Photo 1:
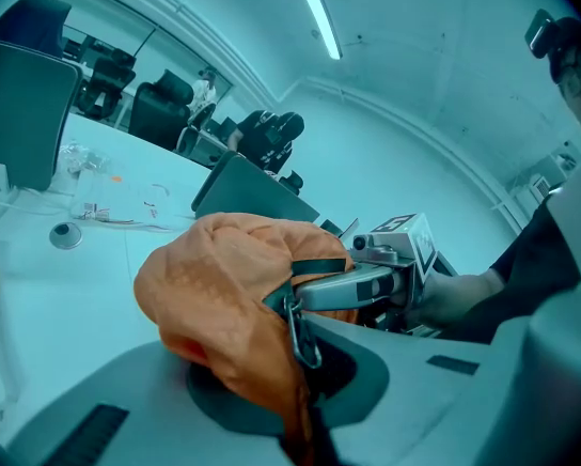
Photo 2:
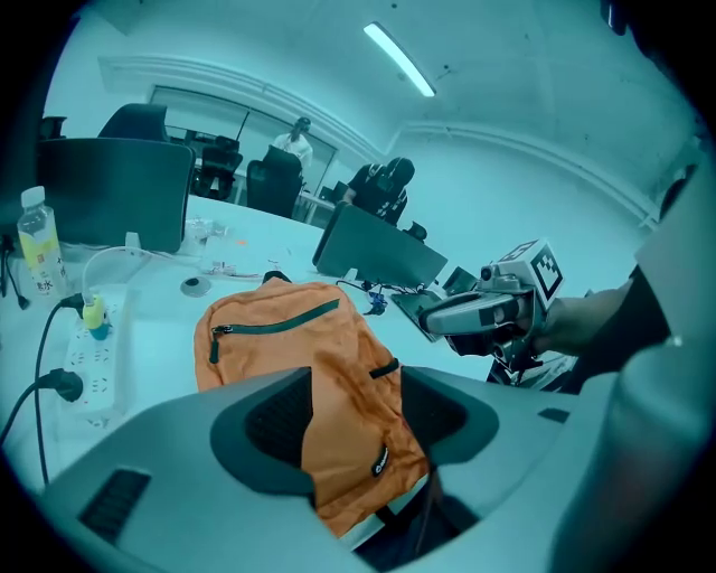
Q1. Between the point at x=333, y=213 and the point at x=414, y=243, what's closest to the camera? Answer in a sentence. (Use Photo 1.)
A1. That's the point at x=414, y=243.

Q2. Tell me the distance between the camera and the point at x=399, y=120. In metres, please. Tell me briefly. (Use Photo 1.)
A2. Roughly 1.84 m from the viewpoint.

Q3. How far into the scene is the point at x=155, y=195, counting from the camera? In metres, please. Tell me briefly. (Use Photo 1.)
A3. Estimated at 0.40 m.

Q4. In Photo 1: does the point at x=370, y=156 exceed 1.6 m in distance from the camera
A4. Yep

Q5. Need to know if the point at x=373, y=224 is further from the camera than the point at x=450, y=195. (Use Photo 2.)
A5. Nope

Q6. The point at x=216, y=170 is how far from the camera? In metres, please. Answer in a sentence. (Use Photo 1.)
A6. It's roughly 0.42 m from the lens.

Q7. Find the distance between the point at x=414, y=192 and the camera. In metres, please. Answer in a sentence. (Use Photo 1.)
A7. Its depth is about 1.87 m.

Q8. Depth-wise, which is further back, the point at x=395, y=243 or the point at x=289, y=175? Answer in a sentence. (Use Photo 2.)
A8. My answer is the point at x=289, y=175.

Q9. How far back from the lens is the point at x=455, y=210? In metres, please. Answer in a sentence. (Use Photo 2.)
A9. It's about 1.99 m away.

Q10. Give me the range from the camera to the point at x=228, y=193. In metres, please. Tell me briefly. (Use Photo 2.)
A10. Maybe 1.83 m.

